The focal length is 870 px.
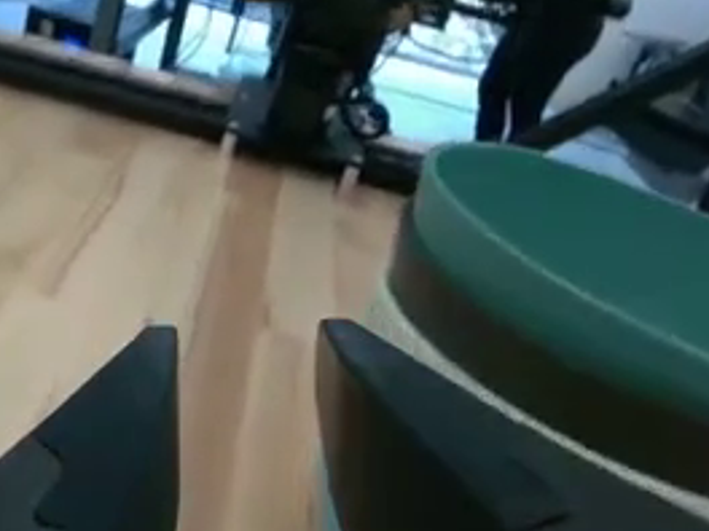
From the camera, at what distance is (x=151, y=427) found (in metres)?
0.074

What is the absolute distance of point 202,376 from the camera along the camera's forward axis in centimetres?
43.4

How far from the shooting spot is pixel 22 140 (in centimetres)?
62.7

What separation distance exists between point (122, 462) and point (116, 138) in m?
0.665

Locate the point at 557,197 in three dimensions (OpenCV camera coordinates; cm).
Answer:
(7.0, -2.5, 33.4)

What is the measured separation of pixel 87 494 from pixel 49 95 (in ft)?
2.414

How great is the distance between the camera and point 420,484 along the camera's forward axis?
0.251 ft

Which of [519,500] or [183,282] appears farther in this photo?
[183,282]

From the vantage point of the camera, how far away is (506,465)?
0.239 feet

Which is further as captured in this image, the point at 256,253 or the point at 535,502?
the point at 256,253

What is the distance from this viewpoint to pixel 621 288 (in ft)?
1.121

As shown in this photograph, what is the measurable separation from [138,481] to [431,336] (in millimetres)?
186

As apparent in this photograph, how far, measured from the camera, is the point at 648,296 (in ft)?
1.119

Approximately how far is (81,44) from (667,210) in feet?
8.391

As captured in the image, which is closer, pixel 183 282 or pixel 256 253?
pixel 183 282

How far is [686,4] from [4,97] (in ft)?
13.310

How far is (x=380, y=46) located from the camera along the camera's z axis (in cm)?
72.7

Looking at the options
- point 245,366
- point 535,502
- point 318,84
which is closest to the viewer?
point 535,502

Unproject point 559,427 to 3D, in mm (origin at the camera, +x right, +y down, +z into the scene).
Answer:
(47, 38, 226)

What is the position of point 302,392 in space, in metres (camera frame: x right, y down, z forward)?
(-0.029, 0.065, 0.453)

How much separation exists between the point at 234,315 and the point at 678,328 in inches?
9.57

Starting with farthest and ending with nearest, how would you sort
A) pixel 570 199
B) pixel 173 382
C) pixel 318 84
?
pixel 318 84 > pixel 570 199 > pixel 173 382

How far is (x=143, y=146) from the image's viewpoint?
0.697 m
